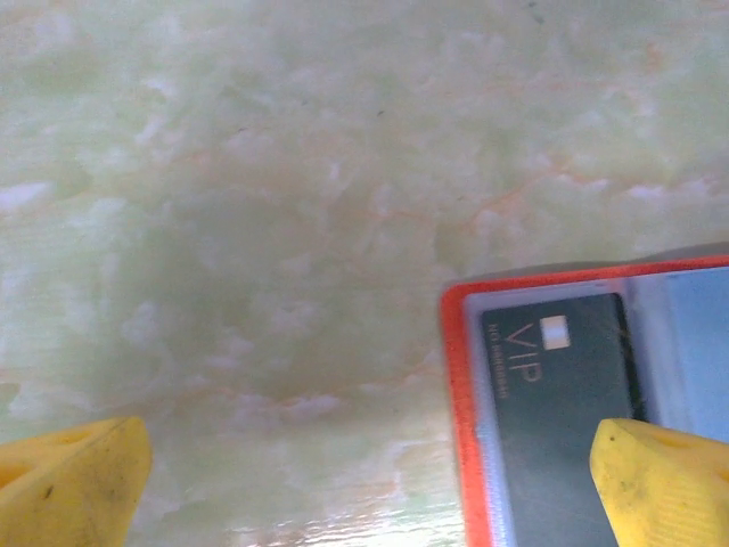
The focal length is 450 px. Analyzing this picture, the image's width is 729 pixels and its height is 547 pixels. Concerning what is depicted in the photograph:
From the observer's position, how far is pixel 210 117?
0.524 feet

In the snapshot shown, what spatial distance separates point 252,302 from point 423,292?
60 mm

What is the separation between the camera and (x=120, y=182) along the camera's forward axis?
6.05 inches

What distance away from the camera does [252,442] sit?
0.149 meters

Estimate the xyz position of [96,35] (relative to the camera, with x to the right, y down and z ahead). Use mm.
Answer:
(-96, -85, 158)

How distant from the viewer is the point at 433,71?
0.564 ft

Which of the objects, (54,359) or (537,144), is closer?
(54,359)

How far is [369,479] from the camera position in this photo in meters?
0.152

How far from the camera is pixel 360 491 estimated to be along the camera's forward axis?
152 mm

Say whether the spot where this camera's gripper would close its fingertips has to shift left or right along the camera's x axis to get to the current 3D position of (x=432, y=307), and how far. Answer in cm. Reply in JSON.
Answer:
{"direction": "right", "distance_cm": 2.3}

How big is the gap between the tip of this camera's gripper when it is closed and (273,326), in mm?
68

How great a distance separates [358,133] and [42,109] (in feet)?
0.361

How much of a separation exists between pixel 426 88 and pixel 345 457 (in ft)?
0.454

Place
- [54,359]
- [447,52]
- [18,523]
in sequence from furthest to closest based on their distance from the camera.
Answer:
[447,52], [54,359], [18,523]

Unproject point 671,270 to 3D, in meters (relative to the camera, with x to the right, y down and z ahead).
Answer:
(0.116, -0.001, 0.168)

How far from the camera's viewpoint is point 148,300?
15.1cm

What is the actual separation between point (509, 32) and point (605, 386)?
0.460ft

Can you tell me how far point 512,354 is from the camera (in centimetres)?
15.4

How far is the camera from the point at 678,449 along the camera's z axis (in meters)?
0.074

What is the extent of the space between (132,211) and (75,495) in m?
0.104

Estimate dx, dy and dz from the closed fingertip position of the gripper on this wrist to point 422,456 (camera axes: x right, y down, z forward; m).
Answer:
(0.019, 0.034, 0.060)

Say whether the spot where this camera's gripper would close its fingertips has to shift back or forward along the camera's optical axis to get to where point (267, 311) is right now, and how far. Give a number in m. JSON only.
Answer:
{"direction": "forward", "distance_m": 0.059}

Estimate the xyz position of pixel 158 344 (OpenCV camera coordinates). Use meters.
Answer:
(-0.069, 0.024, 0.149)

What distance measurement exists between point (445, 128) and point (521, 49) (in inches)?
1.86

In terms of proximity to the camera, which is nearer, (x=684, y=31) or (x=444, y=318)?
(x=444, y=318)

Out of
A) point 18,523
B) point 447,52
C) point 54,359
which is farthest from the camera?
point 447,52

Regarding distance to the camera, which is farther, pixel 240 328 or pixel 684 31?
pixel 684 31
